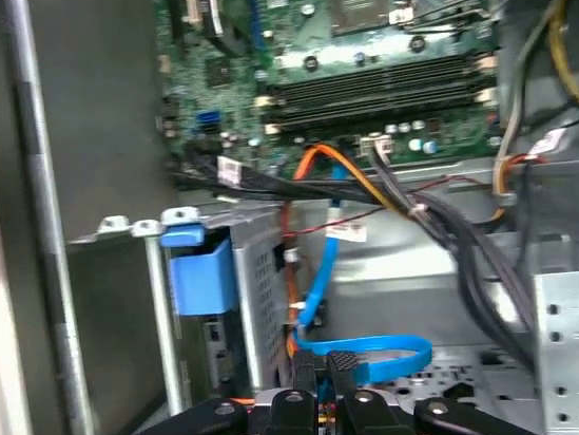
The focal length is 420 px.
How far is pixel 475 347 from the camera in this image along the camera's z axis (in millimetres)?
309

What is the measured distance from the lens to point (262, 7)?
306 millimetres

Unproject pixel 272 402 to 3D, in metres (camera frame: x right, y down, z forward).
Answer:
(-0.004, 0.050, 0.113)

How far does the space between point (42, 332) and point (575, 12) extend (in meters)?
0.36

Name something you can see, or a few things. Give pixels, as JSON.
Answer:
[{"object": "blue ribbon cable", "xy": [390, 370]}]

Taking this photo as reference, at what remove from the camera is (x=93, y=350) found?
0.721 feet

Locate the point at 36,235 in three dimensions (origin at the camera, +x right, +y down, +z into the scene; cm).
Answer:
(-11.1, 0.8, 18.4)

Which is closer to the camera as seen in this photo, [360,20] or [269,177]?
[269,177]

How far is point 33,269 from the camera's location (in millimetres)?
183

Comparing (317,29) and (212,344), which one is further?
(317,29)

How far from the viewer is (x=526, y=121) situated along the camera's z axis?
0.900 ft

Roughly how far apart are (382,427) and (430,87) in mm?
241

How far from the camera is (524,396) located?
0.808 feet

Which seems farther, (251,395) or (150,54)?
(150,54)

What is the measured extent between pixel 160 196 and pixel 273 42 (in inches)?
5.57

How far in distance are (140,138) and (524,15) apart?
0.28 meters

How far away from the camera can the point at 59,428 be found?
7.42 inches

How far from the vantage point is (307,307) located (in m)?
0.26
